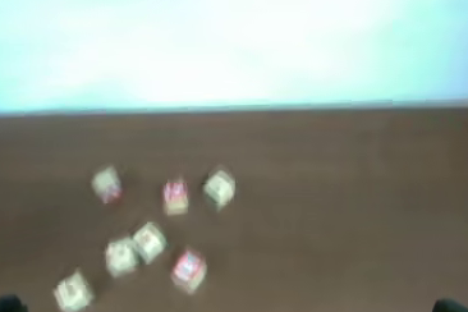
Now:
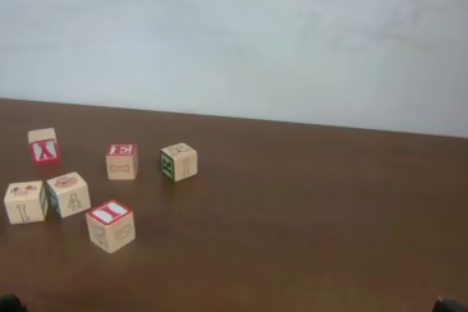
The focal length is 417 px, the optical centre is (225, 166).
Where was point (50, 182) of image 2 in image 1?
[136, 239]
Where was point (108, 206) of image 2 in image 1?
[183, 261]
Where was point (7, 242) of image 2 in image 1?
[116, 290]
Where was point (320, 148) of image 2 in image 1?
[330, 143]
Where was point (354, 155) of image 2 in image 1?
[360, 147]
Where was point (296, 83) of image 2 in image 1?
[305, 78]
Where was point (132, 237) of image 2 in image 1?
[204, 275]
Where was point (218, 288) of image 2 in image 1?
out of view
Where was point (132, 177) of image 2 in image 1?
[186, 207]
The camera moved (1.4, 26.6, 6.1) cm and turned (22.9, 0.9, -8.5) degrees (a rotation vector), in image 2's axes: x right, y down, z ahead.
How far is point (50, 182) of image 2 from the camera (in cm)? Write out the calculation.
Match in image 1: (136, 239)
Lens distortion: small
With the camera's turn undone = (136, 239) rotated by (-22.9, -0.9, 8.5) degrees = (89, 417)
Disparity in y = 417 - 182 = 235 px
Pixels from centre = 417 - 166 = 251 px
Depth = (focal length · move down - pixels from centre · move ahead) / disparity = (417 · 26.6 - 251 · 6.1) / 235 = (11092.2 - 1531.1) / 235 = 9561.1 / 235 = 40.7 cm
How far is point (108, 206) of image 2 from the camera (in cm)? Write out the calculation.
Match in image 1: (183, 261)
Lens distortion: small
With the camera's turn undone = (183, 261) rotated by (-22.9, -0.9, 8.5) degrees = (137, 456)
Disparity in y = 456 - 206 = 250 px
Pixels from centre = 456 - 166 = 290 px
Depth = (focal length · move down - pixels from centre · move ahead) / disparity = (417 · 26.6 - 290 · 6.1) / 250 = (11092.2 - 1769) / 250 = 9323.2 / 250 = 37.3 cm
